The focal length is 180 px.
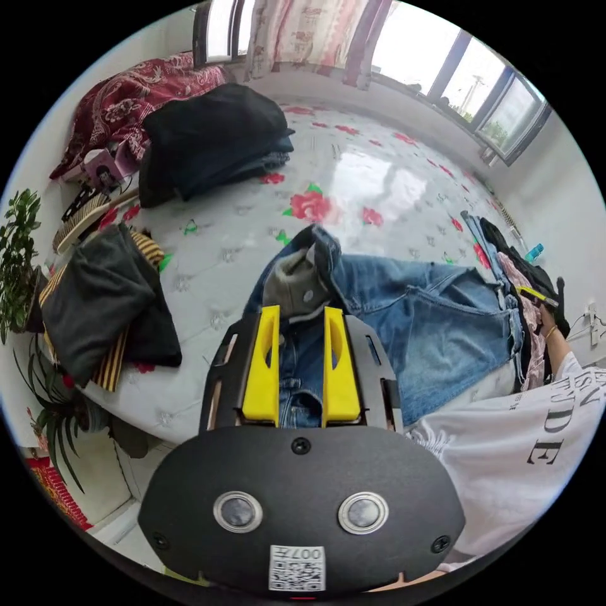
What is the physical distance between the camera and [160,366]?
0.877ft

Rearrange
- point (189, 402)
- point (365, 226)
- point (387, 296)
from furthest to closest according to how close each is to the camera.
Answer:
1. point (365, 226)
2. point (387, 296)
3. point (189, 402)

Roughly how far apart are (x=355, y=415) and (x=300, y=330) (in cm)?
24.5

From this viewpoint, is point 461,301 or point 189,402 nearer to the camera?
point 189,402

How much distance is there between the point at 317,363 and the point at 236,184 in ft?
1.712

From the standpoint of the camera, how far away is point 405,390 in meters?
0.317

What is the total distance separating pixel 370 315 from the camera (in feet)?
1.050

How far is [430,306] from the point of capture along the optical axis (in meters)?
0.351

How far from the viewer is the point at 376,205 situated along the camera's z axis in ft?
1.544

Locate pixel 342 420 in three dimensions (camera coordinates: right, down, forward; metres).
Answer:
(0.015, 0.045, 0.062)

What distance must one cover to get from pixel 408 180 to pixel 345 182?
1.168ft

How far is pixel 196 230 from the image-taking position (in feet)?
1.194

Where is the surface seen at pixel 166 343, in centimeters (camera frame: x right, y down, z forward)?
(-25.1, 6.4, 25.7)

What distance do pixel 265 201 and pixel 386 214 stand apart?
356 mm

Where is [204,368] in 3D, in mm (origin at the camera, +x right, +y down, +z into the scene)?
(-185, 111, 284)

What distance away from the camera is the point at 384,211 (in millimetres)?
467

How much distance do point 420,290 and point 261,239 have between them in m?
0.371

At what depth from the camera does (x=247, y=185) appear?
1.403 feet

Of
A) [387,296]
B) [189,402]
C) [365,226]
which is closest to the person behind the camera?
[189,402]

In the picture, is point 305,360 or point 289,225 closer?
point 305,360

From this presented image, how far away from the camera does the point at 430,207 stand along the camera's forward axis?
20.94 inches

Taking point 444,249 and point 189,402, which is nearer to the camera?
point 189,402

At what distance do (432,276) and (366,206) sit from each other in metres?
0.276
